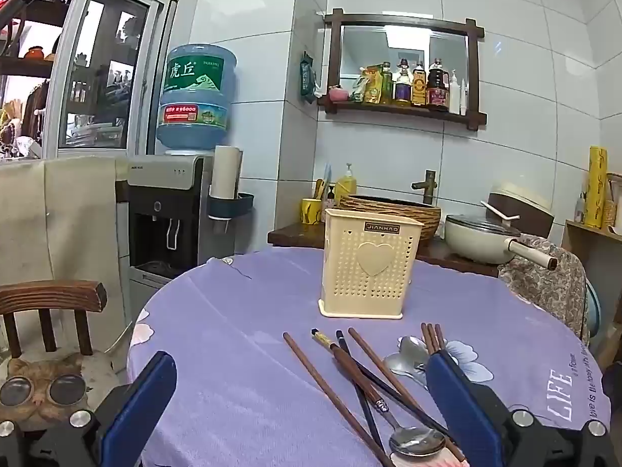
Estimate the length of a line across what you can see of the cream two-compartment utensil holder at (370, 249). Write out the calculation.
True size ≈ 13.5 cm
Opposite edges: (323, 262), (411, 268)
Size in pixels = √((411 - 323)² + (268 - 262)²) = 88 px
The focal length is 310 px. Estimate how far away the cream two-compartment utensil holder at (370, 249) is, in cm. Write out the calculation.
Distance from the camera = focal length · true size / size in pixels = 310 · 13.5 / 88 = 47.6 cm
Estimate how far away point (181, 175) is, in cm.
88.8
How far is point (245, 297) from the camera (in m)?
0.51
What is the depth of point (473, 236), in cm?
86.4
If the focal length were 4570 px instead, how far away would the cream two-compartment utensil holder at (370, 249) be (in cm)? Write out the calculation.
Distance from the camera = focal length · true size / size in pixels = 4570 · 13.5 / 88 = 701.1 cm
